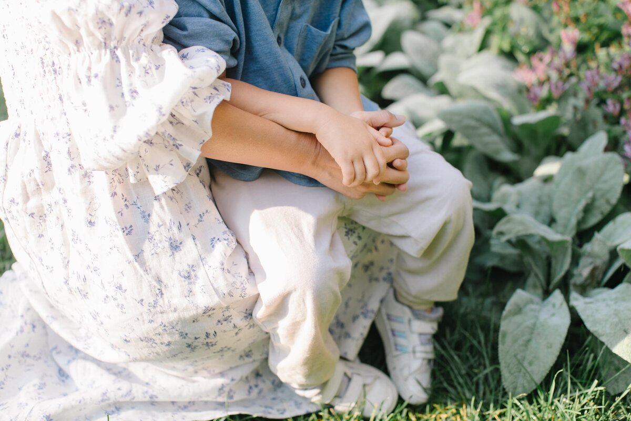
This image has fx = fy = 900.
**Compute the depth of the white sneaker at x=407, y=347 in camera coordinates. Tell me briefly.**
Somewhere near 47.7 inches.

**What would the fuzzy gray-green leaf at x=531, y=339 measure tip to tip? Tell me briefly.**
Maybe 5.6 inches.

**What's the depth of the fuzzy gray-green leaf at x=531, y=339 in this frame? Tell me briefly.**
Estimated at 45.6 inches.

**1 inch of clearance, enough for the fuzzy gray-green leaf at x=531, y=339? (Y/N)**
N

**Is the child's cream pants at x=323, y=260 small enough across to fit a 4.8 inches opening? (Y/N)**
N

